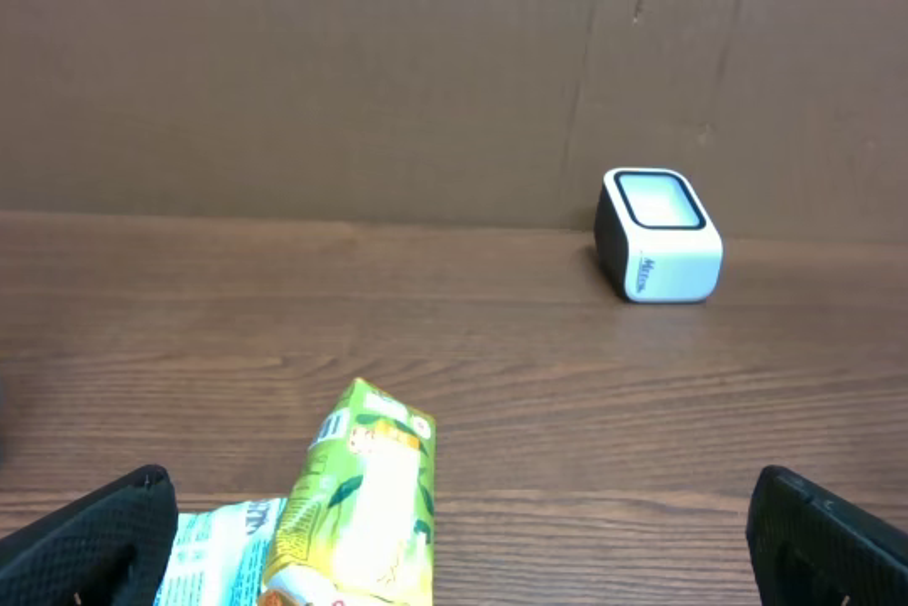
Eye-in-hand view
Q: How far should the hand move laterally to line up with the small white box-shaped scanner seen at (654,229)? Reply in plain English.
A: I'd say 0.179 meters to the right.
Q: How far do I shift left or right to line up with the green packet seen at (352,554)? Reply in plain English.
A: 0.040 meters to the left, approximately.
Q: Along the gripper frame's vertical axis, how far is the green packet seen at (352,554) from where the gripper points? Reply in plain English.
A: Estimate: 0.117 meters down.
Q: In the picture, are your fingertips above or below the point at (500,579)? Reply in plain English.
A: In the picture, the fingertips are above the point at (500,579).
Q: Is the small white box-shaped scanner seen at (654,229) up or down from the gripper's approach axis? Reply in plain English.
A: Move the gripper down.
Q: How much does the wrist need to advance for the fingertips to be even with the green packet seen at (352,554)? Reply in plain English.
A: Approximately 0.084 meters.
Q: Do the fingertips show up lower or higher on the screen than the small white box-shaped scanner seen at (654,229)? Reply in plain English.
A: The fingertips are lower in the shot.
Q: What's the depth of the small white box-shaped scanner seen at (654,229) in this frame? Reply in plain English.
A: Roughly 0.483 meters.
